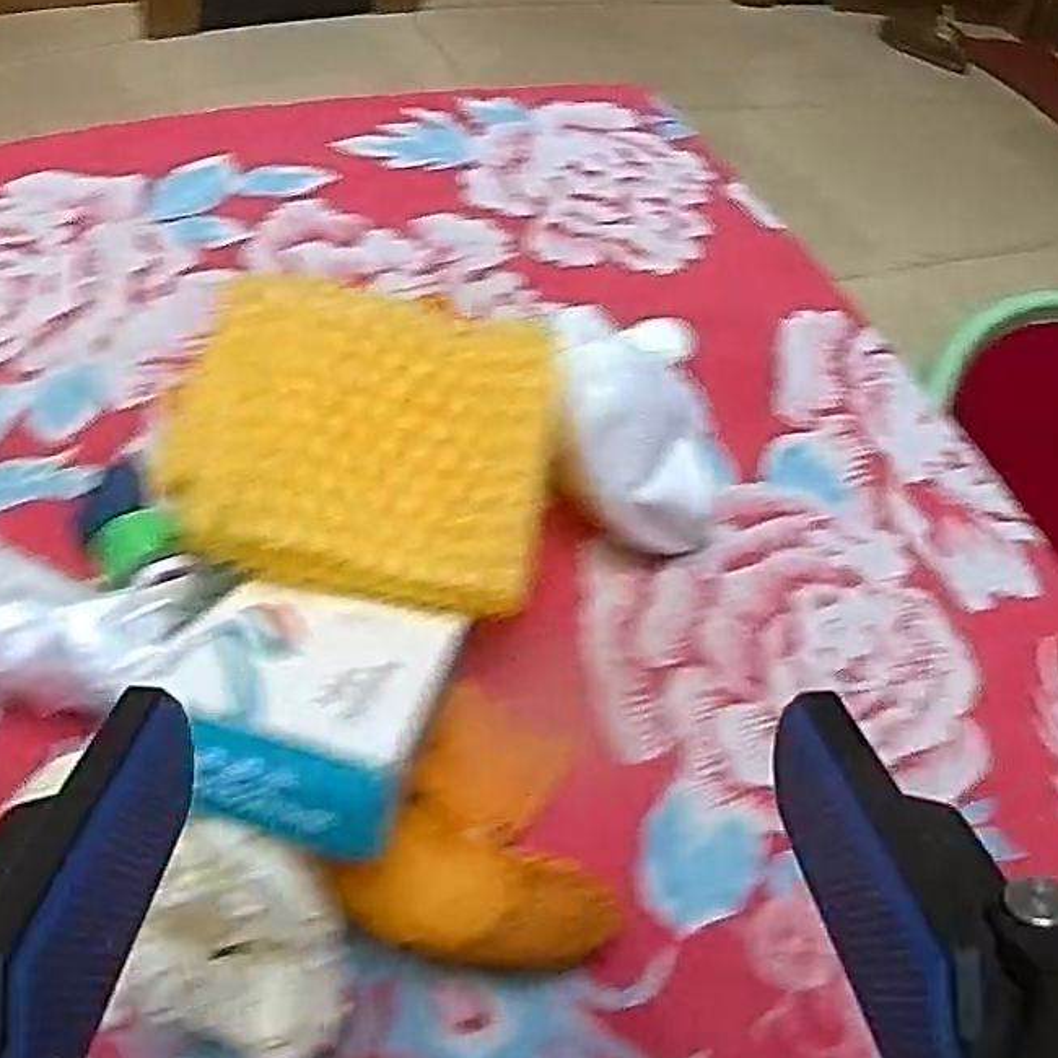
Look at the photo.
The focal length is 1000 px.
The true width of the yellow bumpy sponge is 9.1 centimetres.
